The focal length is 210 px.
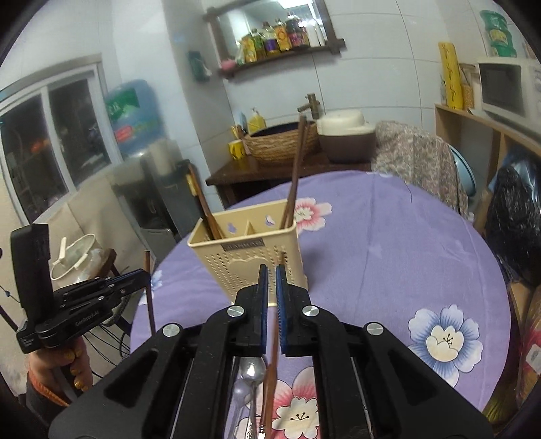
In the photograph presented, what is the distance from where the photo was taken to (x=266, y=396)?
191 mm

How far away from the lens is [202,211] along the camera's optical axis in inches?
11.68

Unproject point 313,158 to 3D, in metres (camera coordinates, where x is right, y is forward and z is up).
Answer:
(0.188, 0.876, 0.261)

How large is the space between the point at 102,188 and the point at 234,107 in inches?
37.98

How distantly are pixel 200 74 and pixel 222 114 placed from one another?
0.322 metres

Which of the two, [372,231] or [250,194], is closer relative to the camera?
[372,231]

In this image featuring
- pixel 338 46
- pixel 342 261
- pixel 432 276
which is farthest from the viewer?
pixel 338 46

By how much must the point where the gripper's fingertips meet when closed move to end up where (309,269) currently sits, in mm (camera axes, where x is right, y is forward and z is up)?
(69, 241, -59)

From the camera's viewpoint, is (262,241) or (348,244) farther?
(348,244)

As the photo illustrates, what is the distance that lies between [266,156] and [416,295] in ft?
2.627

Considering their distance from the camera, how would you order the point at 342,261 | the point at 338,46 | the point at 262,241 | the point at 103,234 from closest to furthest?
the point at 262,241, the point at 342,261, the point at 338,46, the point at 103,234

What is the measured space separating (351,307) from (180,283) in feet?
1.149

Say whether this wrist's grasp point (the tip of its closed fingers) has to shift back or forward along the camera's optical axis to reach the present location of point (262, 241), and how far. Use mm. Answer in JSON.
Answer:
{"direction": "forward", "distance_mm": 112}

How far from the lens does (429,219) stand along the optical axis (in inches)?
14.53

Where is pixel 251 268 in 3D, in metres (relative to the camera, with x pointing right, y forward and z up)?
(-0.027, 0.269, -0.067)

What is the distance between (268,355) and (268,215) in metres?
0.206

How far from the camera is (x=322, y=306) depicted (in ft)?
0.983

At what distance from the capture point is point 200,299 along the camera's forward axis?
0.366 metres

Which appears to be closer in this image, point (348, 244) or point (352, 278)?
point (352, 278)

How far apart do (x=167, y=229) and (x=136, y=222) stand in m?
0.278

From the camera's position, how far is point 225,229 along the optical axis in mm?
316

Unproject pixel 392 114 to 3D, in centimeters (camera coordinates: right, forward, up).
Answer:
(69.1, 93.1, 58.9)

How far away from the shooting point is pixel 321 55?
2.860ft

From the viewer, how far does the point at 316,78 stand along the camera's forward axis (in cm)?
96.2

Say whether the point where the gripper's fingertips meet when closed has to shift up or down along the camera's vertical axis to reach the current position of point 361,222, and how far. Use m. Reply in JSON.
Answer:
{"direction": "up", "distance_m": 0.026}

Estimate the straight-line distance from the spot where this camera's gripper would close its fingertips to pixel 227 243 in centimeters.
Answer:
12.8

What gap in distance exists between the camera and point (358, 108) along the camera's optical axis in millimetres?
988
